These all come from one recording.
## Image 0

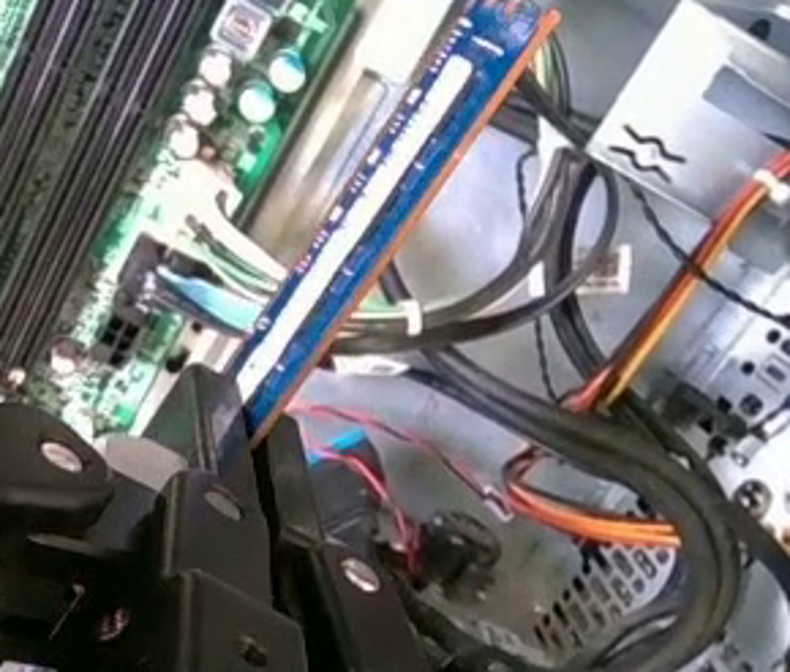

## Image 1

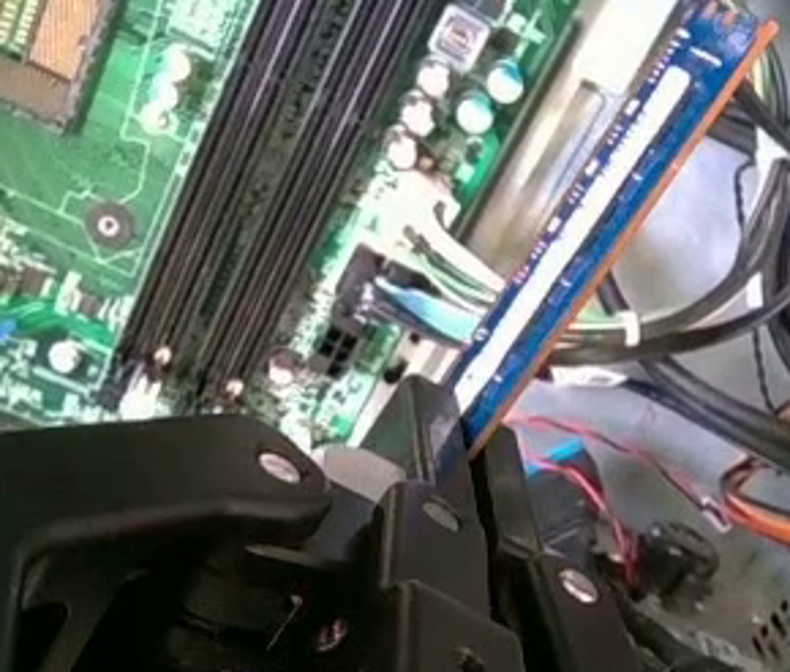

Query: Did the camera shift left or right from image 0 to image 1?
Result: left
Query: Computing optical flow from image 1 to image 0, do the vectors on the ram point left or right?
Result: left
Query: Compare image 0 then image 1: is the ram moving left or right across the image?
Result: right
